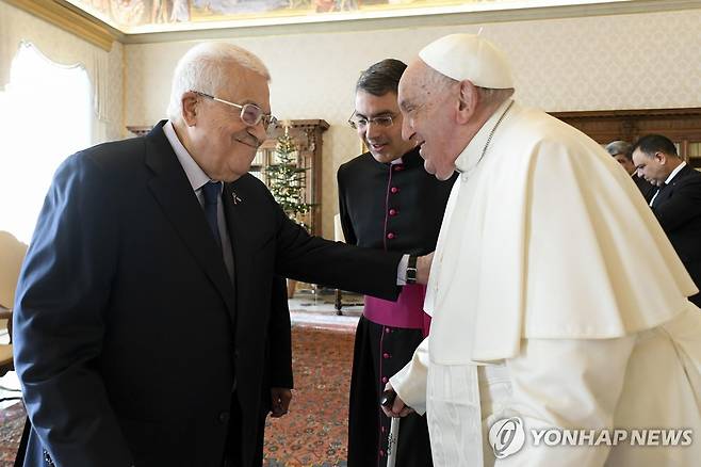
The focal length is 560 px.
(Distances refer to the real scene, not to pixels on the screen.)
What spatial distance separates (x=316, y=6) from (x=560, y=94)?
15.8ft

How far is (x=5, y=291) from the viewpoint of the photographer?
4.56 m

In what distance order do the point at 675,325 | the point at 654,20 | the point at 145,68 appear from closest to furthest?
the point at 675,325 → the point at 654,20 → the point at 145,68

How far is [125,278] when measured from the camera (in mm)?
1587

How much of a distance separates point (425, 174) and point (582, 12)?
29.2 feet

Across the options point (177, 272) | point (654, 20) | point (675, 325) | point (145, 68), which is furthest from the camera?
point (145, 68)

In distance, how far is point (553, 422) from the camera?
1.11 meters

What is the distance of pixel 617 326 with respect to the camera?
3.72 feet

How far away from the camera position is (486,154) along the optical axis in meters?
1.52

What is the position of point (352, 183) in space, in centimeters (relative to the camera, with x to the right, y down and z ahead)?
(1, -24, 270)

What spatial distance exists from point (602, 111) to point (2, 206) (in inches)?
382

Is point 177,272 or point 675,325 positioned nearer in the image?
point 675,325

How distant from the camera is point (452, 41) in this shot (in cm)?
158

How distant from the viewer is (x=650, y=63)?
9531mm

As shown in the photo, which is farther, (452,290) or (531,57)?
(531,57)

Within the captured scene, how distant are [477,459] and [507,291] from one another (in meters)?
0.43

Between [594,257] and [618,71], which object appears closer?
[594,257]

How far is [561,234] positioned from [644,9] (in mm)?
10149

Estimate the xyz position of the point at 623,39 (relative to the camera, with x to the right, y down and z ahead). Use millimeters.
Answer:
(4652, -3292, 9617)

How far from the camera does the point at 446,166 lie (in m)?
1.67

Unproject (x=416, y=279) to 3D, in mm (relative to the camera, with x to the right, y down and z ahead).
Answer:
(257, 182, 2213)

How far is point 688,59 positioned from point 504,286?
10.2m

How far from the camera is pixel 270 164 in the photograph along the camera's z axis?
1054 cm
